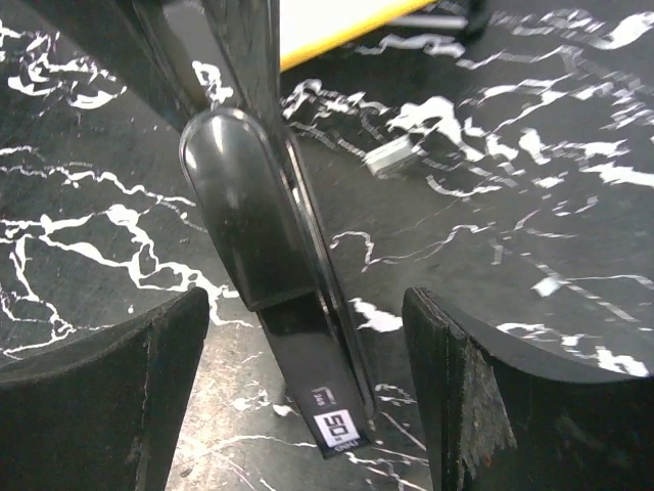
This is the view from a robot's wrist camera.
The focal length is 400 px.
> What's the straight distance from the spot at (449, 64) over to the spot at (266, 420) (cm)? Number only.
23.7
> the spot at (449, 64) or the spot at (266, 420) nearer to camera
spot at (266, 420)
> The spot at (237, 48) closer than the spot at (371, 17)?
Yep
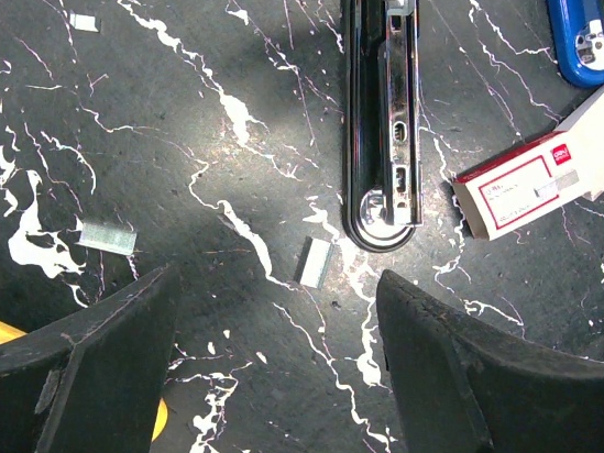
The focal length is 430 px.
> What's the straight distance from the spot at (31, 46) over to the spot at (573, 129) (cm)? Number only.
29.7
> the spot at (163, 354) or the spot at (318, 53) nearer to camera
spot at (163, 354)
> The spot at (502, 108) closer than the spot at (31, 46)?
Nope
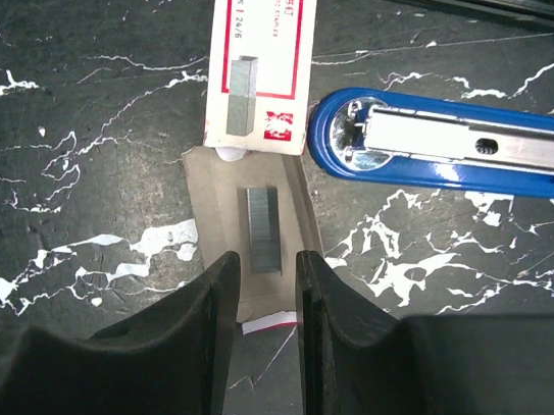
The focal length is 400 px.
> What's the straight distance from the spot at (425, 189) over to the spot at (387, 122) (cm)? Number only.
5.0
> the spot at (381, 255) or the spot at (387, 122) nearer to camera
spot at (387, 122)
